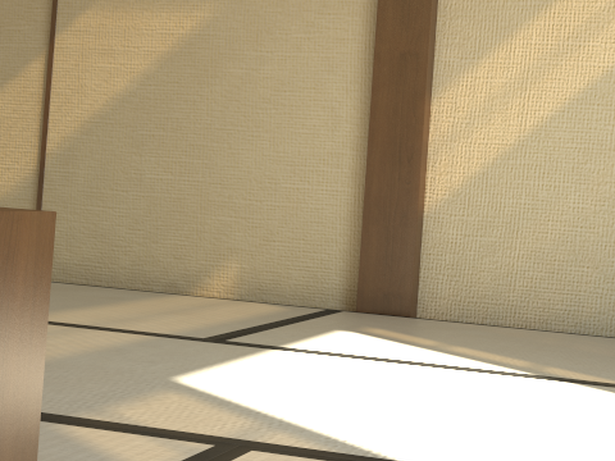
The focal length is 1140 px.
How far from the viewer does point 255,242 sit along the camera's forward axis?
13.1ft

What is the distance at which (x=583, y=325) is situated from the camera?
11.8 feet

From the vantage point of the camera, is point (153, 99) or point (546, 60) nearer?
point (546, 60)

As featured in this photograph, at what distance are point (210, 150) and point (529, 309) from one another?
126 centimetres

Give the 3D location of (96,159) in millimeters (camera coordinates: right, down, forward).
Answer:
(-767, -263, 4224)

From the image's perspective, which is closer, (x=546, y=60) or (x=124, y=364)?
(x=124, y=364)

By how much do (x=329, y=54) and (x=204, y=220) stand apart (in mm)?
743

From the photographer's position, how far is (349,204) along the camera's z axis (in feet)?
12.7

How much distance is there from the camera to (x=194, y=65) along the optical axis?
4.09 m

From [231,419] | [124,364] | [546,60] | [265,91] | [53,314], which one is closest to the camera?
[231,419]

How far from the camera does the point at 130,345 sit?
2.73m

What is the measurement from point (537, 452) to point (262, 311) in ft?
6.15

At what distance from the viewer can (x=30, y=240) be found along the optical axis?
49.3 inches

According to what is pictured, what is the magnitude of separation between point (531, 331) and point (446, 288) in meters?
0.35

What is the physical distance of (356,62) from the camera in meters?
3.87

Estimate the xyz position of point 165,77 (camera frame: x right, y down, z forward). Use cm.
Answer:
(-51, -55, 412)

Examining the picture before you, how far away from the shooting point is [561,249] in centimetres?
363

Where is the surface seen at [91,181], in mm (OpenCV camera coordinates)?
(-786, -183, 4233)

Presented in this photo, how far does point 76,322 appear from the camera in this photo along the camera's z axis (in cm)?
310

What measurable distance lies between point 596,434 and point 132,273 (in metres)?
2.48

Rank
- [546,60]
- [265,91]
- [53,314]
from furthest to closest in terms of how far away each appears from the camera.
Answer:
1. [265,91]
2. [546,60]
3. [53,314]

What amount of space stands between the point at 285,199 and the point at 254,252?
22cm

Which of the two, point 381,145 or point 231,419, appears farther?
point 381,145
